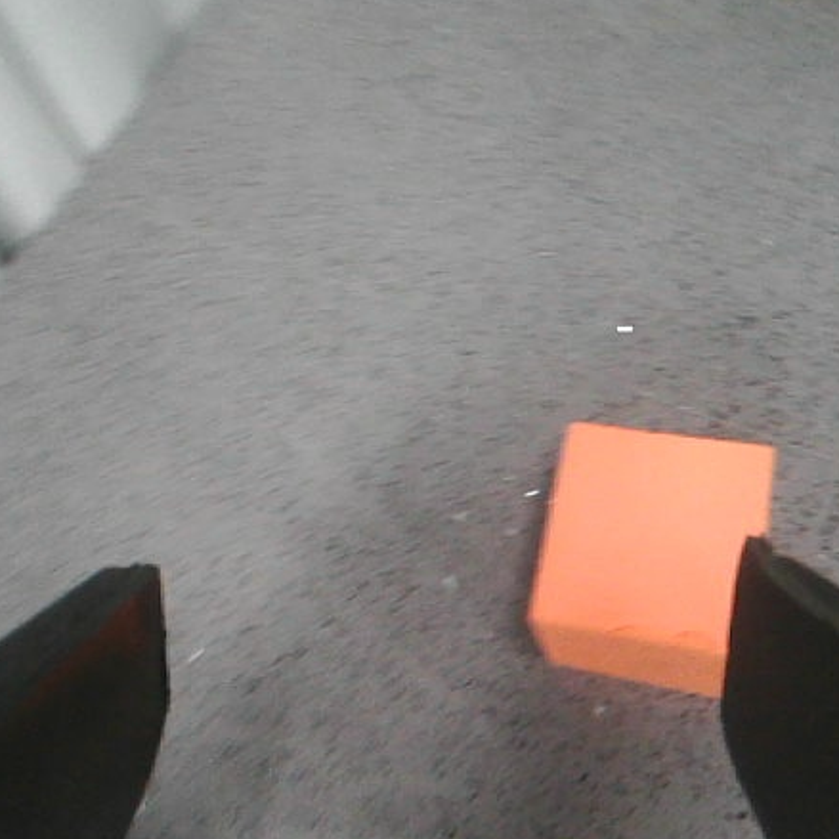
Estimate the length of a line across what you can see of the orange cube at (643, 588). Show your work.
True size ≈ 7.9 cm
Edge pixels: (626, 677), (675, 435)
Apparent size = √((675 - 626)² + (677 - 435)²) = 247 px
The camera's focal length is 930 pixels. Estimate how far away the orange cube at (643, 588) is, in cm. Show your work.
Depth = focal length × true size / apparent size = 930 × 7.9 / 247 = 29.7 cm
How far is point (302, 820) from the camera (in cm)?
31.4
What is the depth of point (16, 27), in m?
0.401
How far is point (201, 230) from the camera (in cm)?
45.0
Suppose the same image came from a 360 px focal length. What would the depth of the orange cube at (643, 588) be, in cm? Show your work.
Depth = focal length × true size / apparent size = 360 × 7.9 / 247 = 11.5 cm
